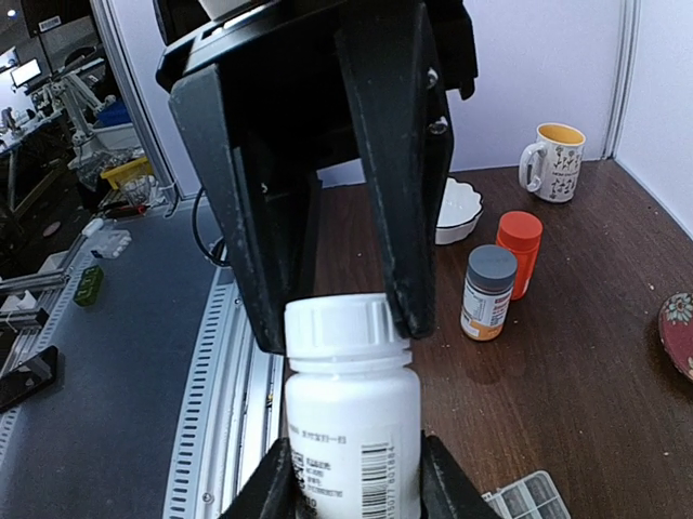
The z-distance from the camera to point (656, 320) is 373 millimetres.
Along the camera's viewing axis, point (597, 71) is 597 millimetres out.
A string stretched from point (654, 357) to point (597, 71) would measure 602 millimetres.
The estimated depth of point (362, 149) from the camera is 75 millimetres.
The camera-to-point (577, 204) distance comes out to 569 millimetres.
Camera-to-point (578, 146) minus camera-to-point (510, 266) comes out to 151 millimetres.
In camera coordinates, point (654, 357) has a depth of 337 millimetres.
